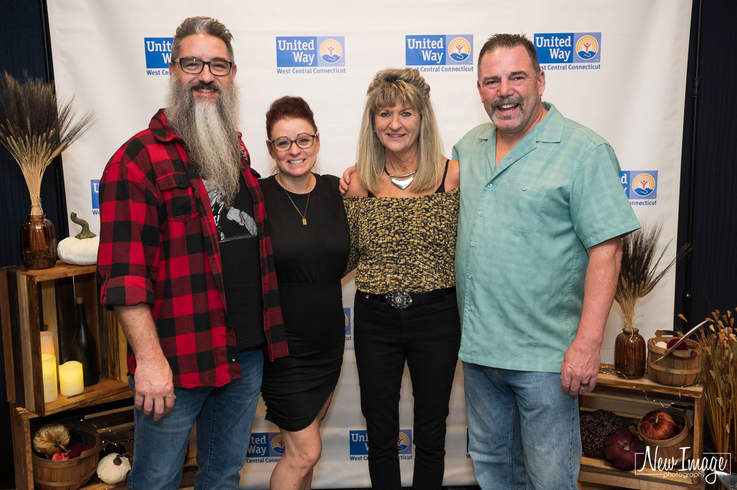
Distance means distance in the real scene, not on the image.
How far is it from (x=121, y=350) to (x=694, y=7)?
3.30 m

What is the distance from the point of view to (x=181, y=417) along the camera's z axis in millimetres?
1647

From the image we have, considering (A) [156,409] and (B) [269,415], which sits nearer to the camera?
(A) [156,409]

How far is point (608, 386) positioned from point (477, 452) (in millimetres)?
807

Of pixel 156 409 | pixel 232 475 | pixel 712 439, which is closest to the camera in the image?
pixel 156 409

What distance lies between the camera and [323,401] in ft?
6.51

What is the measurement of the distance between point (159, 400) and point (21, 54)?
2.23m

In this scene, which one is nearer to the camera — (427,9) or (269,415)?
(269,415)

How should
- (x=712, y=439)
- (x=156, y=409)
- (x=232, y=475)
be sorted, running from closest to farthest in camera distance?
(x=156, y=409) < (x=232, y=475) < (x=712, y=439)

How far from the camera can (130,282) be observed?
4.73 ft

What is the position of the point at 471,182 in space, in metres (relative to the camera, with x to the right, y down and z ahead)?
(0.36, -0.22, 1.86)

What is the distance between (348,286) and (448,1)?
156 cm

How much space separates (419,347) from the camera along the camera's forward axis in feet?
6.22

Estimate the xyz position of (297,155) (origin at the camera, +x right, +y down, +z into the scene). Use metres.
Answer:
(-0.25, -0.32, 1.88)

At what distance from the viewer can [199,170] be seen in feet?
5.41

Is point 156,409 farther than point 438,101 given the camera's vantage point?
No

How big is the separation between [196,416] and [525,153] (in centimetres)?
138

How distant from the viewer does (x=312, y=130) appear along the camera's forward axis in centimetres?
192

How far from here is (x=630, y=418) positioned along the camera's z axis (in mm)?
2734

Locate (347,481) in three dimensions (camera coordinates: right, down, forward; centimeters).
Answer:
(-12, 131, 291)

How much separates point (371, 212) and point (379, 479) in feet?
3.30

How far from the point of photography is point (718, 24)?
2832 millimetres

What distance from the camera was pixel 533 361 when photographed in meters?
1.72
